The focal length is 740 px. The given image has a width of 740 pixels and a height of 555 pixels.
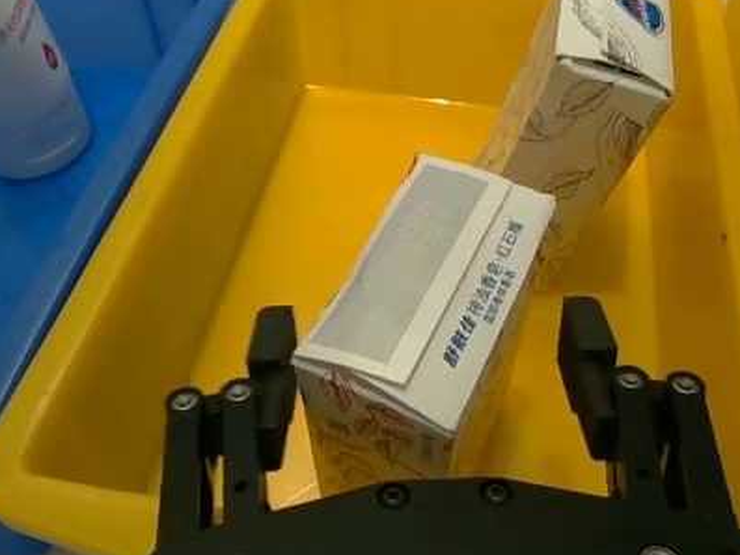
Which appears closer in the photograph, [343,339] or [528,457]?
[343,339]

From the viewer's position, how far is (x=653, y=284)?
0.263m

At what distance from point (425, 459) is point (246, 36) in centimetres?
16.9

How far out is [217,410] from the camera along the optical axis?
151mm

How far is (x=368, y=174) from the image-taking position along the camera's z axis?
0.297 m

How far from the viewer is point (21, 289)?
271 millimetres

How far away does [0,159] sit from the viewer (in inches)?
11.09

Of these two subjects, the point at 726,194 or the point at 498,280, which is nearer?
the point at 498,280

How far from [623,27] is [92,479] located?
18.3 centimetres

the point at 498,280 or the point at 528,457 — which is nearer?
the point at 498,280

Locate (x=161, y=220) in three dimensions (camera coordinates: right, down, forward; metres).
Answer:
(-0.058, -0.016, 0.206)

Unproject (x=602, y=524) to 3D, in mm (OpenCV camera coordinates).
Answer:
(35, 37, 110)

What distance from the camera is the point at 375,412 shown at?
145 millimetres

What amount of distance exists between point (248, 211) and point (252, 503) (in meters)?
0.165

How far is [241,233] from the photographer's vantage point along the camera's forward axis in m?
0.273

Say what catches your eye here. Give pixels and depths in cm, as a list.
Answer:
- shallow yellow tray (137, 339): 20.2 cm

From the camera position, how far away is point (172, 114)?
0.233m

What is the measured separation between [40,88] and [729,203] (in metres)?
0.234
